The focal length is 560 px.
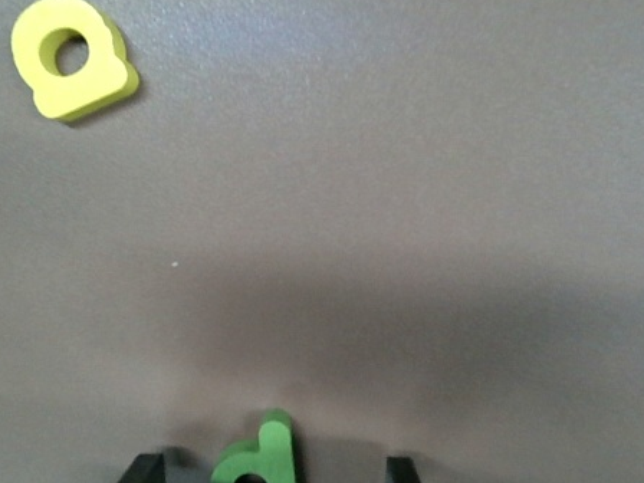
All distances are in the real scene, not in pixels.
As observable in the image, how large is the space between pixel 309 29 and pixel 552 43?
5.9cm

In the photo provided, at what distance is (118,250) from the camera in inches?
5.77

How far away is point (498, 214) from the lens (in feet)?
0.473

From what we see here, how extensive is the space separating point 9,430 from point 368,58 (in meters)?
0.143

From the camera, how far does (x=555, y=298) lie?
5.79 inches

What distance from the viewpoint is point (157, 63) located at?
140mm

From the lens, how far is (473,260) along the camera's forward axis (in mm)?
146

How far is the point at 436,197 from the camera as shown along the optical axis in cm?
14.4

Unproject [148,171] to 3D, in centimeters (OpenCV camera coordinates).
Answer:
(-4.4, -1.8, 14.4)

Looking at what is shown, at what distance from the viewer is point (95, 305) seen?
149mm

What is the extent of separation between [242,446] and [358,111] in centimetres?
9.5

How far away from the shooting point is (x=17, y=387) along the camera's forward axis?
15.3 cm

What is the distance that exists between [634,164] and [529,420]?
73mm

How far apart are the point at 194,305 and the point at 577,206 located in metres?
0.103

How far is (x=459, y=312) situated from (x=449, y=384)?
0.067ft

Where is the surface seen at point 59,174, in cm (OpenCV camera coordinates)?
(-6.8, -1.7, 14.4)

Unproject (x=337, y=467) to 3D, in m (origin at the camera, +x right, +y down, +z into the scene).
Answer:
(0.004, 0.065, 0.155)

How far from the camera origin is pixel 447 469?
6.08 inches
